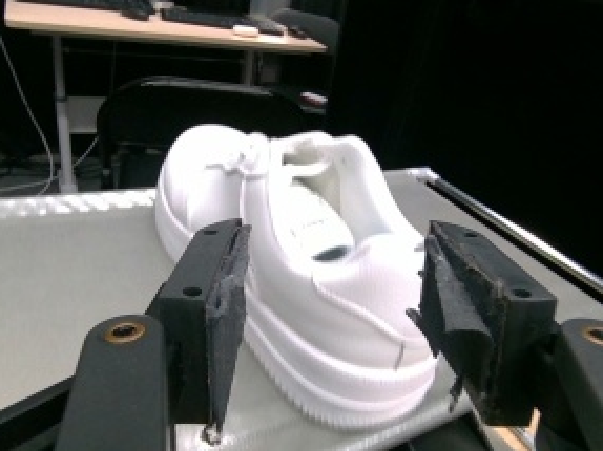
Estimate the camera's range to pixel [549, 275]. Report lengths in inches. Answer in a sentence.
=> Looking through the camera, pixel [549, 275] is about 14.6 in away.
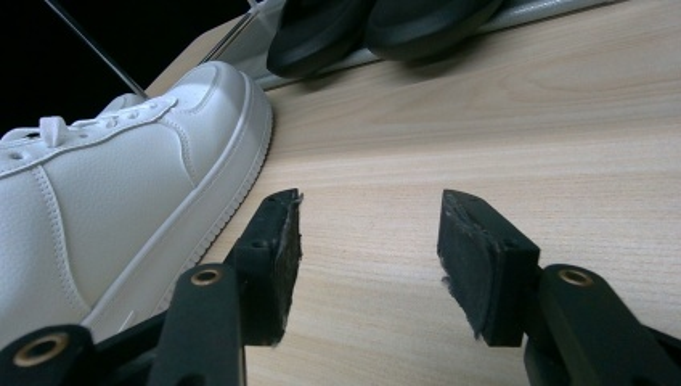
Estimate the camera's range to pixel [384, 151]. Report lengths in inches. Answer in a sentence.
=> Looking through the camera, pixel [384, 151] is about 7.8 in away.
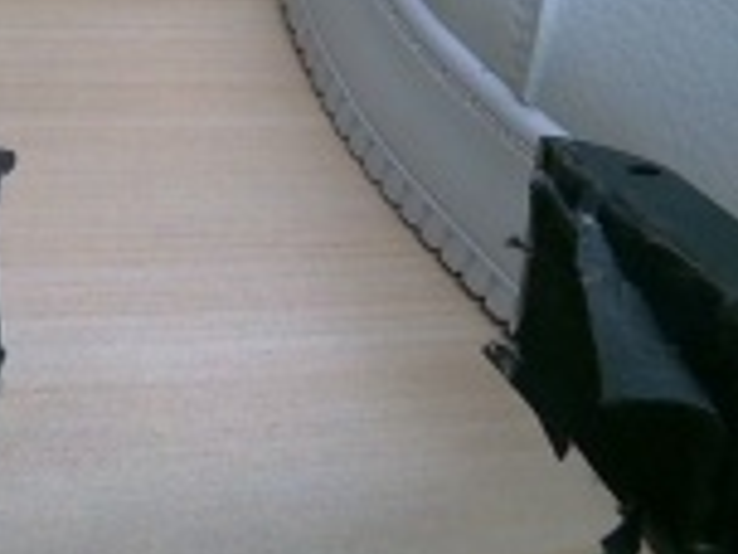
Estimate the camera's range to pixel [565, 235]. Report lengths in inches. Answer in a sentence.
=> Looking through the camera, pixel [565, 235] is about 3.9 in away.
